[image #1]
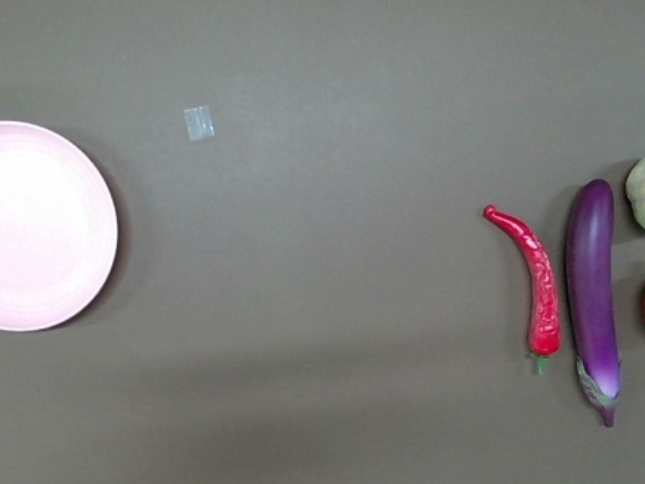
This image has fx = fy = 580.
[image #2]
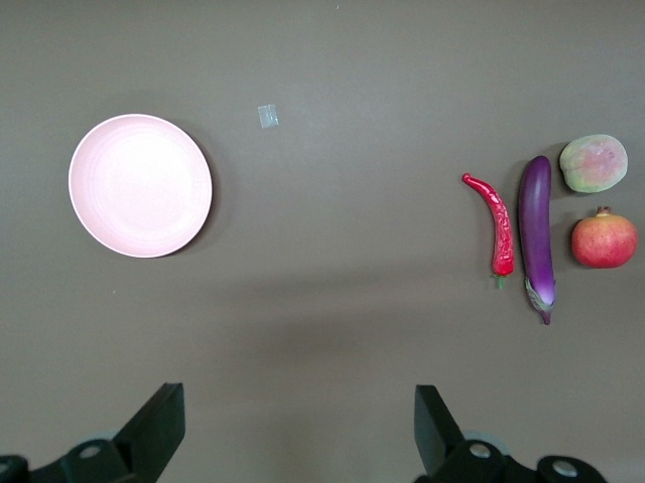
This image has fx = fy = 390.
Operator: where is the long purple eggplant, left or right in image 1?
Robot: right
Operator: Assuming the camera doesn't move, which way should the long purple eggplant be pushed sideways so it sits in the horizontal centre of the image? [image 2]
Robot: left
